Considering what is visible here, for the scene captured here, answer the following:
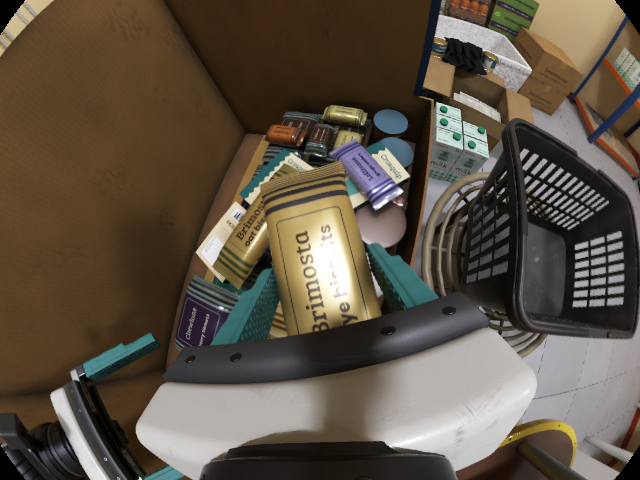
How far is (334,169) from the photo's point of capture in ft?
0.643

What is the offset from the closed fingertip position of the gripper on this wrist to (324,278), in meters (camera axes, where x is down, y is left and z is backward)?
(0.002, -0.001, 0.026)

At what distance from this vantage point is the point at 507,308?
0.183 metres

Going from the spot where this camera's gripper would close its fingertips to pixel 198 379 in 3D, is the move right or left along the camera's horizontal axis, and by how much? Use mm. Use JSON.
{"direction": "left", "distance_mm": 41}

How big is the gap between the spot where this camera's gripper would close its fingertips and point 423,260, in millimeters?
312

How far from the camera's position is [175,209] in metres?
0.478

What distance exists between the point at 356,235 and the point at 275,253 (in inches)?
2.44

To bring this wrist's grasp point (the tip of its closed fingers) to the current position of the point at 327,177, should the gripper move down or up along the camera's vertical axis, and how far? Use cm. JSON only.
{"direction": "up", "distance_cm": 7.7}

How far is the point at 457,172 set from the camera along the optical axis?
665 millimetres

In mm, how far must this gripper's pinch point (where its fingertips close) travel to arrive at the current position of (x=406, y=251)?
200

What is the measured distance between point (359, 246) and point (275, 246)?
63 millimetres

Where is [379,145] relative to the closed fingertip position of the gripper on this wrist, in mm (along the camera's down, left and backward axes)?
(-185, -99, -175)

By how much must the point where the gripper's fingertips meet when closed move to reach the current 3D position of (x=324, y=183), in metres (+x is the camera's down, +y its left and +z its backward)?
(-0.069, -0.001, 0.007)

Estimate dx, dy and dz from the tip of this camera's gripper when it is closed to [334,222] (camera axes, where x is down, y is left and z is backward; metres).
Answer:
(-0.037, -0.009, 0.017)

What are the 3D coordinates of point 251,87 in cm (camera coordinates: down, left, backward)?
(-36.6, 16.5, -44.9)

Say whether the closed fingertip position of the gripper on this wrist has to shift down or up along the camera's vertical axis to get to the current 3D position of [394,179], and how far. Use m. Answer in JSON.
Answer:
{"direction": "up", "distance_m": 0.119}

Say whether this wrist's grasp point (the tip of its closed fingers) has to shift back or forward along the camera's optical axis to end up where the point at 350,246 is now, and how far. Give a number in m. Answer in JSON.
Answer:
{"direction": "back", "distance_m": 0.022}

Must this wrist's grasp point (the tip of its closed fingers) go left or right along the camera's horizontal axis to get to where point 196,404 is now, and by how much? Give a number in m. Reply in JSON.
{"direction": "left", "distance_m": 0.037}

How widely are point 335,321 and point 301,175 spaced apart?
0.127 meters

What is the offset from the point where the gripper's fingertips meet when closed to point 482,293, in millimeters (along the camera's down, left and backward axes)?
(56, -243, -95)
